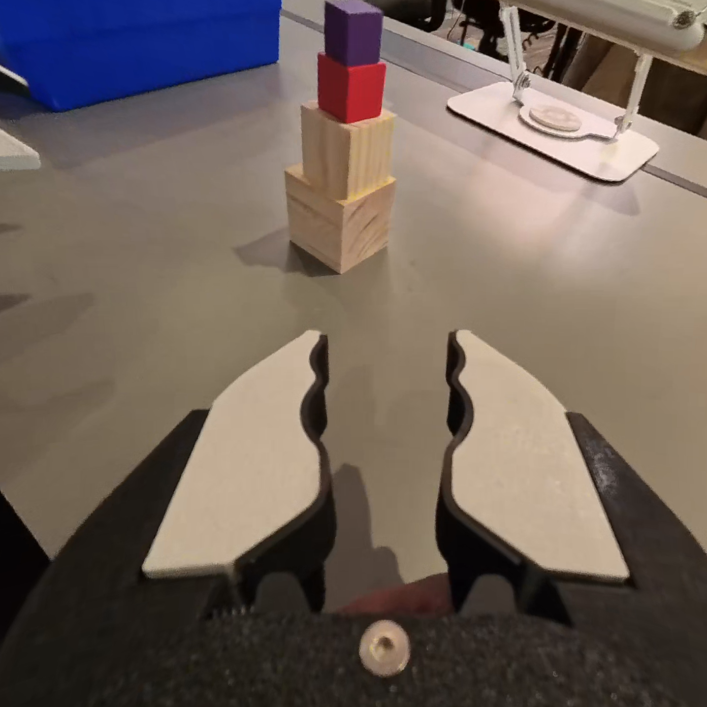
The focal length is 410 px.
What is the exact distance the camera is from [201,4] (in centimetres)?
41.9

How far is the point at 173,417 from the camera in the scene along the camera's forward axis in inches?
8.00

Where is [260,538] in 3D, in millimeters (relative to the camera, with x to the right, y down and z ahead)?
(-14, 30, 66)

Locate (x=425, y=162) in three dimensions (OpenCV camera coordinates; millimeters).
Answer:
(72, -182, 395)

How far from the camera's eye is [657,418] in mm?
218

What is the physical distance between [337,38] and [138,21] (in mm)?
297

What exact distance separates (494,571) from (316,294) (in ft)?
0.716

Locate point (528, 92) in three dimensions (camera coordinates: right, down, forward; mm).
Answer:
(238, -346, 538)

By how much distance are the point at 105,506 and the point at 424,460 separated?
0.479 ft

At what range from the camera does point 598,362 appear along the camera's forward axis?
243 millimetres

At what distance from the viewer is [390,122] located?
23.5 cm

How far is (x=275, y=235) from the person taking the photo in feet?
0.990

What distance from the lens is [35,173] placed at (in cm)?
32.7

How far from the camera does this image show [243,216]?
313mm

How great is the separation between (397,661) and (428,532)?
0.438 ft

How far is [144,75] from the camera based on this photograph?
1.384 ft
